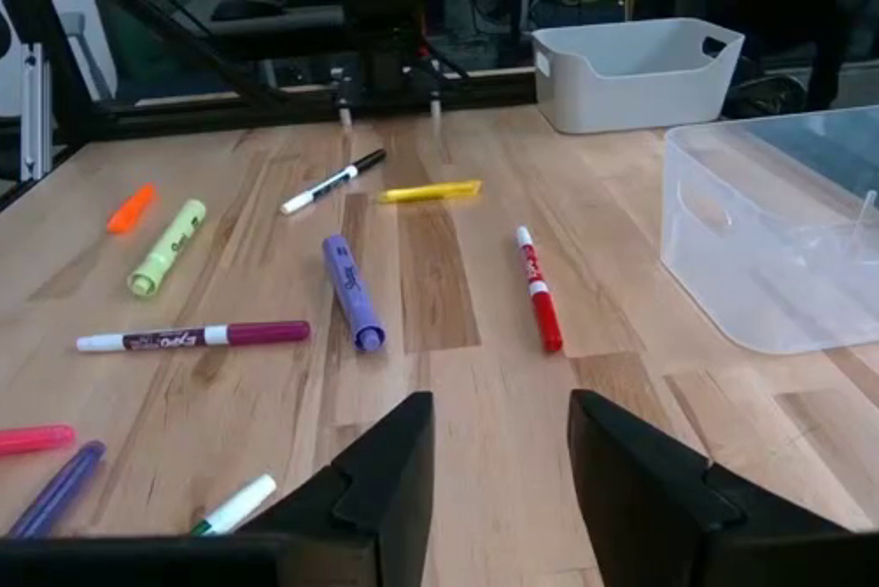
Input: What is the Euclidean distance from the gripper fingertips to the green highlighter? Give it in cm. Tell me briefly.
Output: The green highlighter lies roughly 34.6 cm from the fingertips.
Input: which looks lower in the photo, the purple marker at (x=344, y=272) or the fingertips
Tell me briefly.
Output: The fingertips are lower in the photo.
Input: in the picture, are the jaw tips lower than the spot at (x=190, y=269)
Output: Yes.
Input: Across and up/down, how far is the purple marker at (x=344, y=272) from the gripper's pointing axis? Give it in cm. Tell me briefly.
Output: Move 8.1 cm left and 4.5 cm down.
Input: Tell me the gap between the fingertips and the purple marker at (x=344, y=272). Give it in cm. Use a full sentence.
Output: The distance separating the purple marker at (x=344, y=272) from the fingertips is 26.8 cm.
